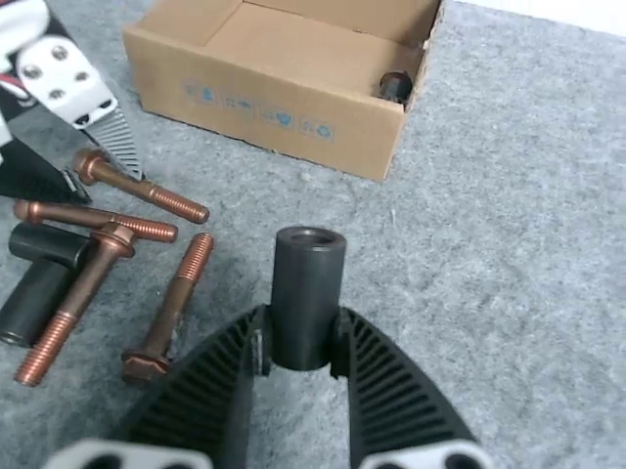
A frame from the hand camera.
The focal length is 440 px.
**Question:** the depth at the bolts @ (171, 308)?
**Answer:** The distance between the lens and the bolts @ (171, 308) is 186mm.

**Question:** How far do you reckon the box @ (265, 117) is from the upright black sleeve @ (305, 283)?
**Answer:** The distance from the box @ (265, 117) to the upright black sleeve @ (305, 283) is 142mm.

**Question:** Quick one: depth of pixel (612, 69)?
**Answer:** The depth of pixel (612, 69) is 339mm.

**Question:** Determine whether the box @ (265, 117) is positioned at a distance of less than 560mm from the camera.
**Answer:** yes

